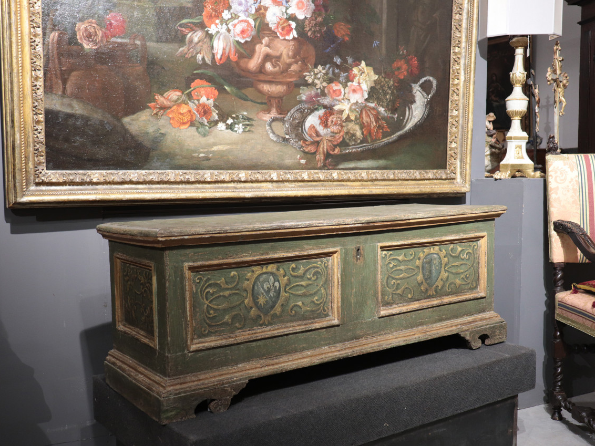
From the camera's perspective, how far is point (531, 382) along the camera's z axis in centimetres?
242

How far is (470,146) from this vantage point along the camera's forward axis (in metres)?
3.08

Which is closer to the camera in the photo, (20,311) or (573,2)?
(20,311)

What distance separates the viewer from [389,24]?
2.78m

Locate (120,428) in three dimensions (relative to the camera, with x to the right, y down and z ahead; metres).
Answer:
(-0.64, 0.75, 1.96)

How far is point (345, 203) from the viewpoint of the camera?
280cm

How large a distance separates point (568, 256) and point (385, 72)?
1.37 meters

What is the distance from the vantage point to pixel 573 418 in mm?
2797

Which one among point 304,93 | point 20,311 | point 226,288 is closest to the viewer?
point 226,288

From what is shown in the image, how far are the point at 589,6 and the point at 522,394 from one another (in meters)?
3.34

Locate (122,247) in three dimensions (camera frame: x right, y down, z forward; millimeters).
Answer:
(-624, 86, 1929)

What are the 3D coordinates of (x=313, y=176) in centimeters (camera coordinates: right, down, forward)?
(8, -23, 263)

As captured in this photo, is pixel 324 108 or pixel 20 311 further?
pixel 324 108

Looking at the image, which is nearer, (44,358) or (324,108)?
(44,358)

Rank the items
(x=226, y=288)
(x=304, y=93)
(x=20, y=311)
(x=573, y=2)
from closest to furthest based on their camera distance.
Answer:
(x=226, y=288), (x=20, y=311), (x=304, y=93), (x=573, y=2)

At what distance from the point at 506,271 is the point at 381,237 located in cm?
124

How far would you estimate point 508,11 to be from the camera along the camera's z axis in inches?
115

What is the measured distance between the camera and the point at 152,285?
176 cm

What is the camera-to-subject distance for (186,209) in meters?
2.45

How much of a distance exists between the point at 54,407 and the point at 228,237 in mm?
1189

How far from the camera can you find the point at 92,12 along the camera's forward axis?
6.93ft

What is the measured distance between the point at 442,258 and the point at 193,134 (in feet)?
3.97

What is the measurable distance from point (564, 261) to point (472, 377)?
1032 mm
